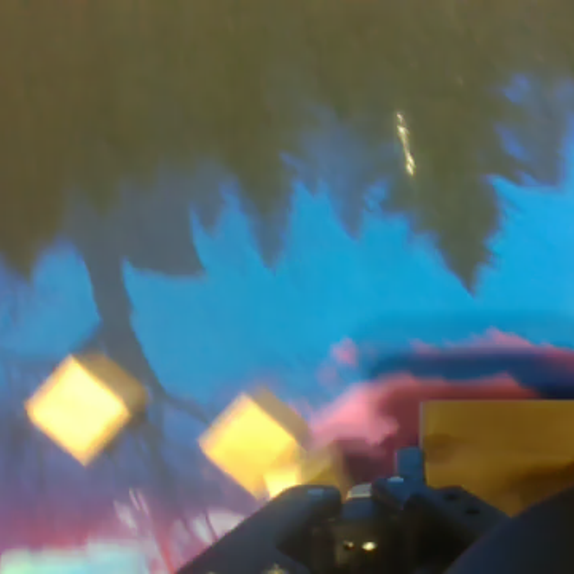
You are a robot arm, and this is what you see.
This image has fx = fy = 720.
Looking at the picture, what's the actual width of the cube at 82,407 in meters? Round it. 0.04 m
